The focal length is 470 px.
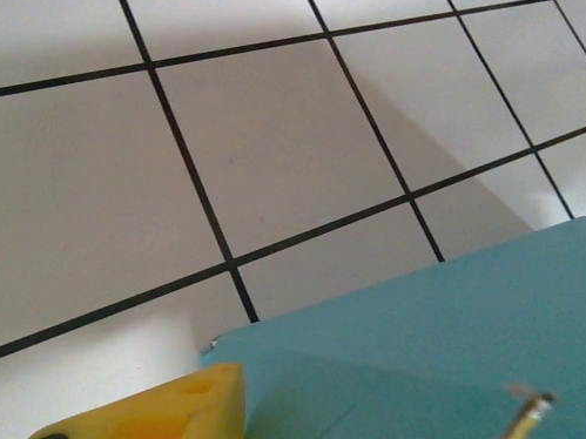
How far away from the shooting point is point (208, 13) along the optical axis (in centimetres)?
23.3

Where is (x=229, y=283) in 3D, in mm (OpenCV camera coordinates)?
(-26, 27, 193)

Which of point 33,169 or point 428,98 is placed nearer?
point 33,169

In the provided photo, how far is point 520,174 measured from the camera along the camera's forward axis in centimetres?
26.9

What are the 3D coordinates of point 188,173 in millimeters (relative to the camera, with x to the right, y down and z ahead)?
(-46, -20, 203)

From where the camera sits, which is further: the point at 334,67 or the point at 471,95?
the point at 471,95

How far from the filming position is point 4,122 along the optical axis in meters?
0.184

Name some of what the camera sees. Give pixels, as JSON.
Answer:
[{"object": "blue card", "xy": [470, 332]}]

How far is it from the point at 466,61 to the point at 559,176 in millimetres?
90

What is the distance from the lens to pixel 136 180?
7.66 inches

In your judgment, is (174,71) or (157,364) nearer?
(157,364)

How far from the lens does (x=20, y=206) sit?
0.579 feet

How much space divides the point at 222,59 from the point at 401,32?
11.4 centimetres

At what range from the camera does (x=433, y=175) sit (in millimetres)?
247

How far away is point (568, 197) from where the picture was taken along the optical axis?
27.5cm

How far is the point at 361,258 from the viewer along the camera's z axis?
0.713 feet

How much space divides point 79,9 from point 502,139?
0.771 ft

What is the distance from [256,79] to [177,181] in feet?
0.225
